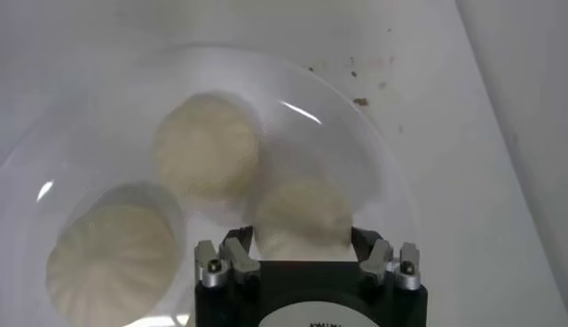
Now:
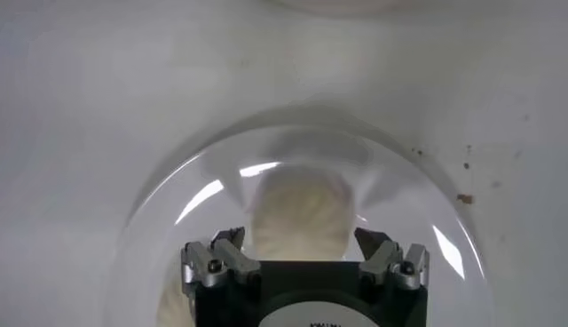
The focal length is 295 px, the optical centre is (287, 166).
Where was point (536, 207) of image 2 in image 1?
[419, 99]
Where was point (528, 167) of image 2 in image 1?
[404, 67]
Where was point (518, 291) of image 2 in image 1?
[427, 172]
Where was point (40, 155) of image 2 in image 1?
out of view
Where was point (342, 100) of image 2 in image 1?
[228, 34]
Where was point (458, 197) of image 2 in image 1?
[355, 102]
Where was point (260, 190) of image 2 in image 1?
[159, 126]
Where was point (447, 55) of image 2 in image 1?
out of view
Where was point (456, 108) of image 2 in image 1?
[333, 29]
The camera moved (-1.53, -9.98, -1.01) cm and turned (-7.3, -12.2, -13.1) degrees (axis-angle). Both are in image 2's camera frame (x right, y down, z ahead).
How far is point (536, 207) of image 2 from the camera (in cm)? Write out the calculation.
In image 1: (419, 99)
Lens distortion: small
Corrected for the turn = (419, 99) rotated by (7.3, 12.2, 13.1) degrees = (529, 92)
Shift in y = 92 − 207 = -115 px
Pixels from centre = 92 − 166 = -74 px
Depth = (focal length × move down − pixels from centre × move ahead) / shift = (295 × (-9.98) − (-74) × (-1.01)) / (-115) = (-2944.1 − 74.74) / (-115) = -3018.84 / (-115) = 26.3 cm
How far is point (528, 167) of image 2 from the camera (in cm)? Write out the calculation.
In image 1: (404, 67)
Lens distortion: small
Corrected for the turn = (404, 67) rotated by (7.3, 12.2, 13.1) degrees = (522, 50)
Shift in y = 50 − 167 = -117 px
Pixels from centre = 50 − 166 = -116 px
Depth = (focal length × move down − pixels from centre × move ahead) / shift = (295 × (-9.98) − (-116) × (-1.01)) / (-117) = (-2944.1 − 117.16) / (-117) = -3061.26 / (-117) = 26.2 cm
